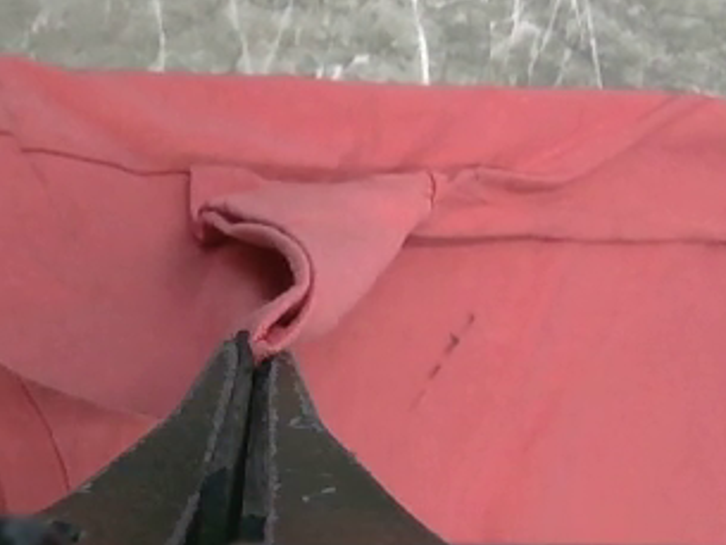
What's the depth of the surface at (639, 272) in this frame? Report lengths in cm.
46.2
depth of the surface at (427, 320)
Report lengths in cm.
38.8
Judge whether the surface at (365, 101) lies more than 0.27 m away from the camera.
yep
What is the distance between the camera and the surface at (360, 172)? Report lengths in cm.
37.6
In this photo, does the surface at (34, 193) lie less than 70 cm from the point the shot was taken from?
yep
